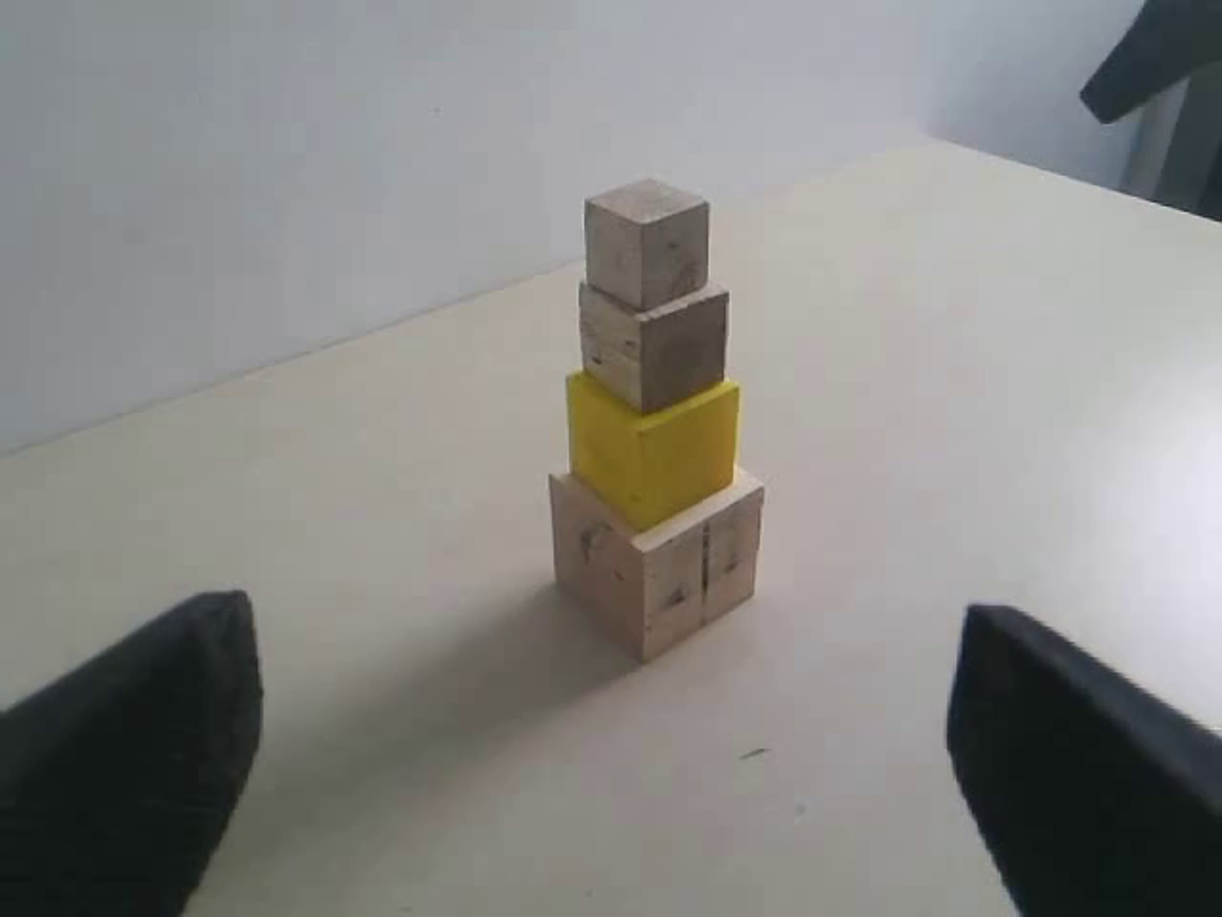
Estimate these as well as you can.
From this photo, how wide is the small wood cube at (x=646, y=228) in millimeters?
52 mm.
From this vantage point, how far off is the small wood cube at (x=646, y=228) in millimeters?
383 mm.
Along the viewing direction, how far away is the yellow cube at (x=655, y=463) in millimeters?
428 mm.
